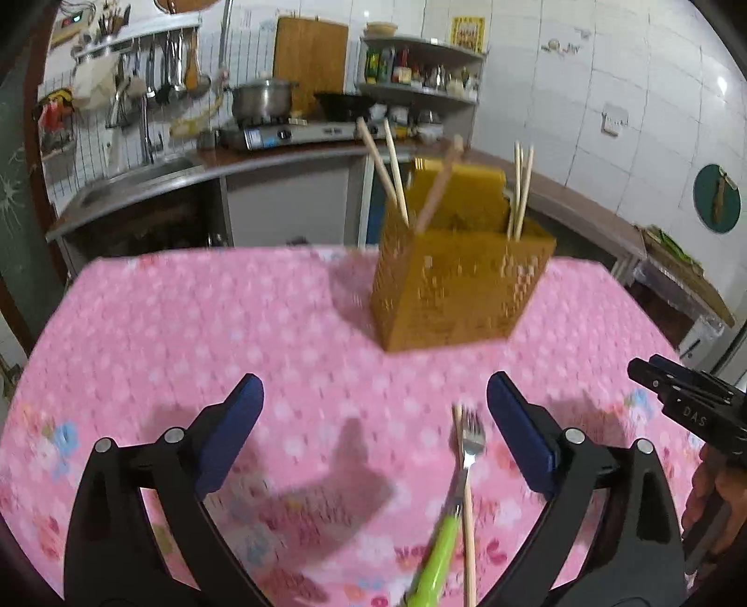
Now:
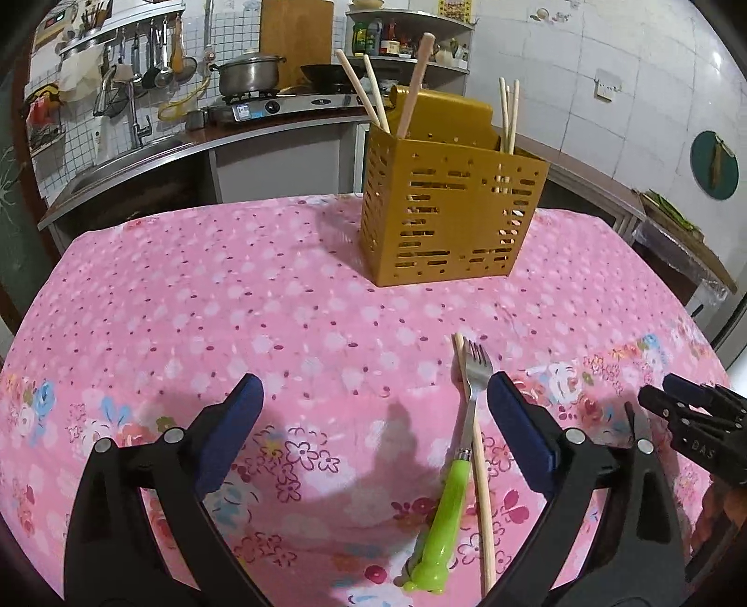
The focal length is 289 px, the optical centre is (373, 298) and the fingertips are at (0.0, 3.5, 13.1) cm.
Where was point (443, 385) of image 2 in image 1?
[441, 452]
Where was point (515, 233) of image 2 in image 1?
[517, 304]
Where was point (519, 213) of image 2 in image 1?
[522, 287]
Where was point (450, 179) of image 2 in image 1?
[460, 264]
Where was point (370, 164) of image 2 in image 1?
[385, 235]
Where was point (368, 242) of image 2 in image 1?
[379, 306]
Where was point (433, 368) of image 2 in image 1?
[434, 435]
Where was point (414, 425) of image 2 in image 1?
[415, 487]
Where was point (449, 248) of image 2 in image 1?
[455, 319]
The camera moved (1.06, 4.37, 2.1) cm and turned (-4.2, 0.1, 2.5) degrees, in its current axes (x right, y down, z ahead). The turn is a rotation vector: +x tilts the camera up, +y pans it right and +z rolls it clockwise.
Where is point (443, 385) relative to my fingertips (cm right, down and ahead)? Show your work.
In image 1: (441, 452)
Lens distortion: too large to triangulate
Depth ≈ 18.5 cm
Right of the camera ≈ 4.7 cm
Down from the camera ≈ 5.9 cm
From the fingertips = (right, down, depth) - fingertips = (4.7, 5.9, 18.5) - (0.0, 3.5, 13.1) = (4.7, 2.4, 5.4) cm
Is that point where the fingertips would close? no
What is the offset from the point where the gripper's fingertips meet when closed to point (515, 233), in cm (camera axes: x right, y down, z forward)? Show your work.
In image 1: (517, 304)
Lens distortion: too large to triangulate
Depth ≈ 25.3 cm
Right of the camera ≈ 13.8 cm
Down from the camera ≈ -6.3 cm
From the fingertips = (right, down, depth) - fingertips = (13.8, -6.3, 25.3) - (0.0, 3.5, 13.1) = (13.8, -9.8, 12.2) cm
Is that point where the fingertips would close? no
